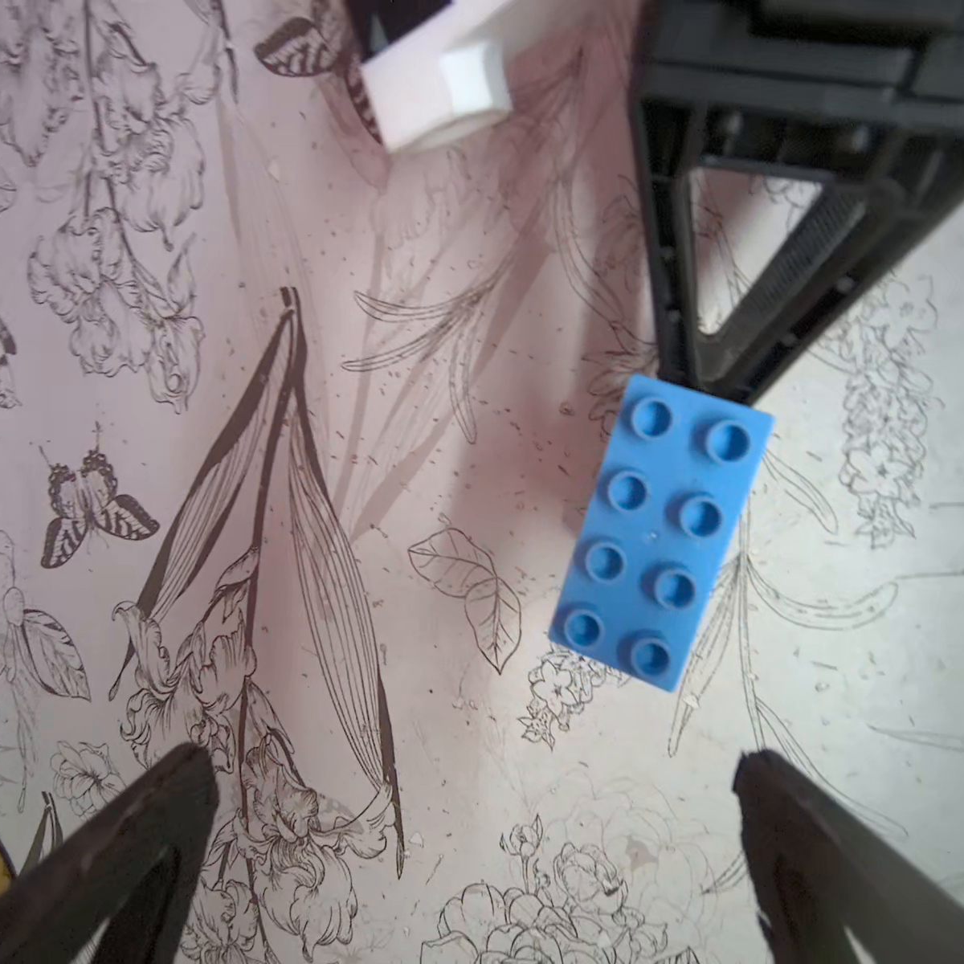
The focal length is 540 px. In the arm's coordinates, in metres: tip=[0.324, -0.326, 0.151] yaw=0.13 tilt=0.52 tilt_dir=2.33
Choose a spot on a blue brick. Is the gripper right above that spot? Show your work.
Blue brick: at (659, 535)
Spot straight below the gripper: (585, 583)
Offset right in the picture ≈ 0.030 m
Offset up in the picture ≈ 0.036 m
Picture right, in the arm's axes = (cos(yaw), sin(yaw)) = (cos(0.13), sin(0.13)) = (0.992, 0.130)
Picture up, in the arm's axes = (-sin(yaw), cos(yaw)) = (-0.130, 0.992)
Move = offset right × picture right + offset up × picture up = 0.030 × (0.992, 0.130) + 0.036 × (-0.130, 0.992) = (0.025, 0.040) m
Goal = tip + move = (0.324, -0.326) + (0.025, 0.040) = (0.349, -0.286) m
Length of the move = √(0.025² + 0.040²) = 0.047 m
Lined up (within 0.02 m)? 0.047 ≥ 0.02, so no
